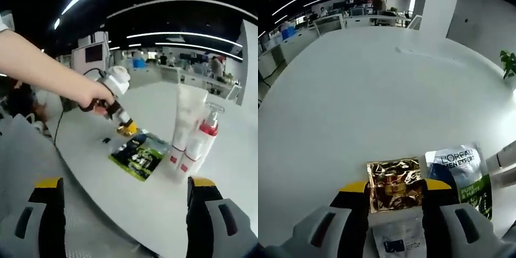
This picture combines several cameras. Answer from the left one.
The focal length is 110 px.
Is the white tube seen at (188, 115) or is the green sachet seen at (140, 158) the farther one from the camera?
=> The green sachet
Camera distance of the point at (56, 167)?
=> 25.6 cm
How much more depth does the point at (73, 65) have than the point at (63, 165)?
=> 46.2 cm
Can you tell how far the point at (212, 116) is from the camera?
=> 16.1 cm
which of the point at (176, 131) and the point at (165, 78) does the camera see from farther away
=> The point at (165, 78)
